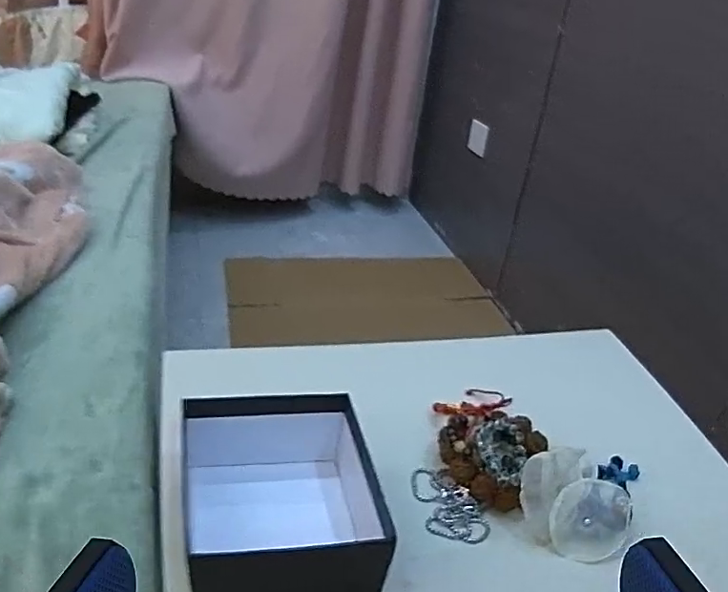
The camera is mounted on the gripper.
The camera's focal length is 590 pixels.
Q: quick q: the surface at x=381, y=260 farther from cam than the black box at x=286, y=505?
A: yes
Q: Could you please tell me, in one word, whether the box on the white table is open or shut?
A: Open
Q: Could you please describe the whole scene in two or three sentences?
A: A white table in the foreground holds a black-edged box beside a small pile of beads, chains and translucent pieces. To the left is a green padded surface with soft bedding on it, and a dark wall runs along the right. Behind the table, a flat brown sheet lies on the grey floor in front of pink fabric.
Q: Tell me how far it is between the bed at x=68, y=535 and the black box at x=286, y=505. Use cm. Roughly is fine. Write numbers in words.
A: thirteen centimetres
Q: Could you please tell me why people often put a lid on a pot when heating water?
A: A lid keeps heat and steam in, so the water boils sooner.
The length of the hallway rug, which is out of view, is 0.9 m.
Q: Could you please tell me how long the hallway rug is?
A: It is 0.9 m long.
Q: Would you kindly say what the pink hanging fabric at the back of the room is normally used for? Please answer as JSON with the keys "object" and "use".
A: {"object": "curtain", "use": "blocking light or giving privacy"}
